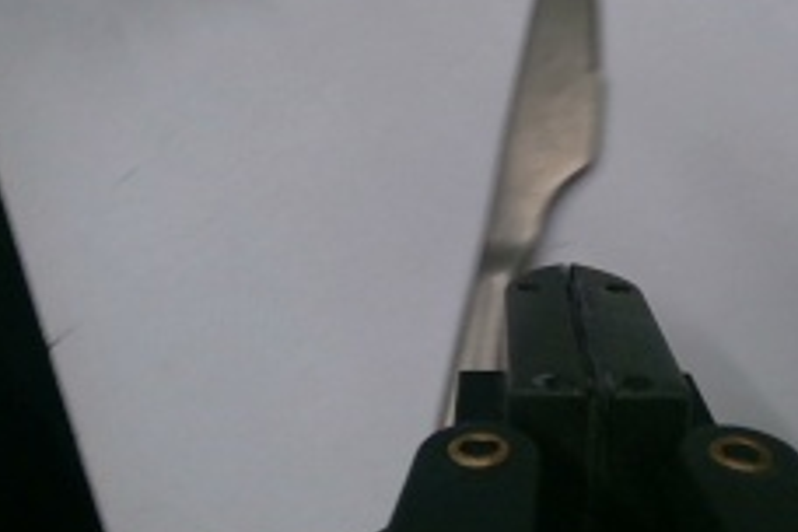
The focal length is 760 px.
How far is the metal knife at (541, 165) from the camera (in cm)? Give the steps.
Physical span ≈ 1.8 cm
Endpoints: (502, 156), (577, 173)
Span in pixels = √((577 − 502)² + (173 − 156)²) = 77 px
Distance = focal length × physical span ÷ span in pixels = 760 × 1.8 ÷ 77 = 17.8 cm
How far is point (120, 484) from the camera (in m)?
0.152
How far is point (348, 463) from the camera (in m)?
0.146
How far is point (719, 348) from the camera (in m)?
0.144
